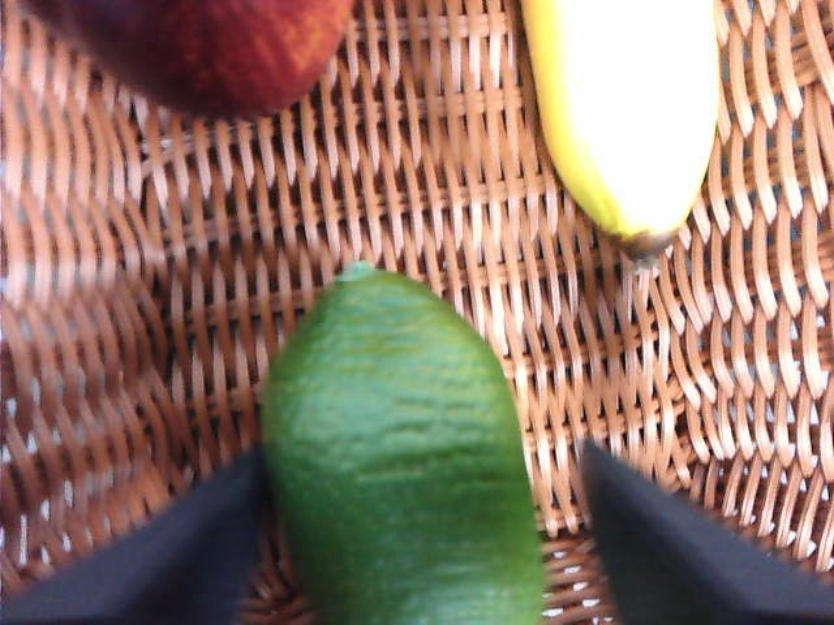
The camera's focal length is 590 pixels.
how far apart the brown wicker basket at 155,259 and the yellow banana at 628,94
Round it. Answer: 5 inches
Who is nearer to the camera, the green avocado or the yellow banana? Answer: the green avocado
